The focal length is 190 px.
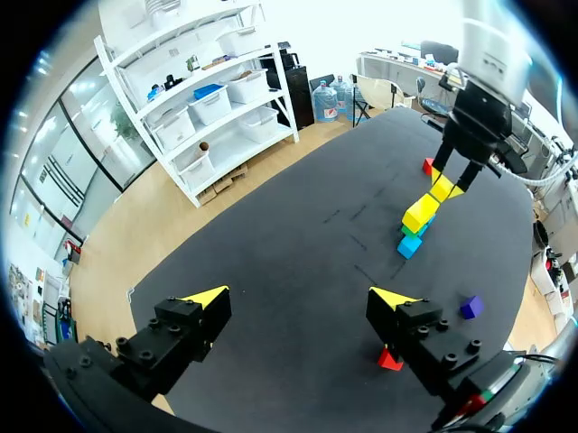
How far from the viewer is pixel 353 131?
1.713ft

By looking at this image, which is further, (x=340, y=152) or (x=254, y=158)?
(x=254, y=158)

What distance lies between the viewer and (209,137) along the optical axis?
1.601 m

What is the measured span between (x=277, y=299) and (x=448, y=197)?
0.336 meters

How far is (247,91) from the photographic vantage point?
3.754 ft

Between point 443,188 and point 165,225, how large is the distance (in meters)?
1.890

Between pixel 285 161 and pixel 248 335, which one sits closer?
pixel 248 335

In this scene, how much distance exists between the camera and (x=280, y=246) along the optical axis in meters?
0.350

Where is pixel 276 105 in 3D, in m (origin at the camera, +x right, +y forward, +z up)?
(-0.205, 1.604, 1.129)

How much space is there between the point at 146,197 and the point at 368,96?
2.616 meters

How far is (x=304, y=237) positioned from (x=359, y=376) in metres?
0.265

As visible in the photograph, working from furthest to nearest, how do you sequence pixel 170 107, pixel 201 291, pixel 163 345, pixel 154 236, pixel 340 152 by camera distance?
pixel 154 236 > pixel 170 107 > pixel 340 152 > pixel 201 291 > pixel 163 345

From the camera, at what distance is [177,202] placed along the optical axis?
1.584m

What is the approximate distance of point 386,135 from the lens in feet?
1.621

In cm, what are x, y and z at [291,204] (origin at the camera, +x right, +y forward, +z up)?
(-1.4, 40.2, 3.5)

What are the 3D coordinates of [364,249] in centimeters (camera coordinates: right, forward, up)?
(11.7, 31.9, -5.1)

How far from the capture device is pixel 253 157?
1.713 metres

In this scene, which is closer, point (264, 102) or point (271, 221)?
point (271, 221)

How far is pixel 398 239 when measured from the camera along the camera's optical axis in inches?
12.47

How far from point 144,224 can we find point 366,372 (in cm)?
216.1

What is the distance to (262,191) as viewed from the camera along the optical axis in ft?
1.430

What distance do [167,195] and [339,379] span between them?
215.0cm

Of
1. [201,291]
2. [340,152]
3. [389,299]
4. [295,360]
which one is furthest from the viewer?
[340,152]
